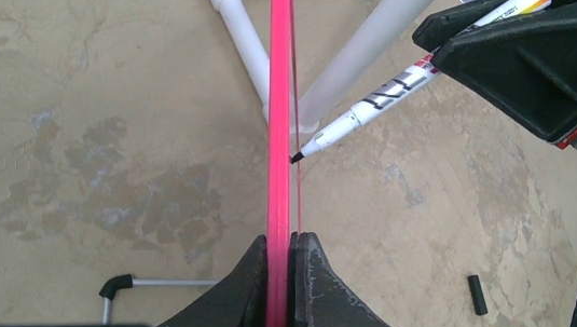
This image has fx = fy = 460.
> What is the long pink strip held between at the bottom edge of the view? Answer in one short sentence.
The pink strip is between the black gripper fingers.
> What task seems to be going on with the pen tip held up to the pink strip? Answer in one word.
Marking
> Identify whichever of the spot at pixel [488, 44] and the spot at pixel [236, 289] lies farther from the camera.
The spot at pixel [488, 44].
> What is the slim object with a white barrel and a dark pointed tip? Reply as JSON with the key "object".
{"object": "marker"}
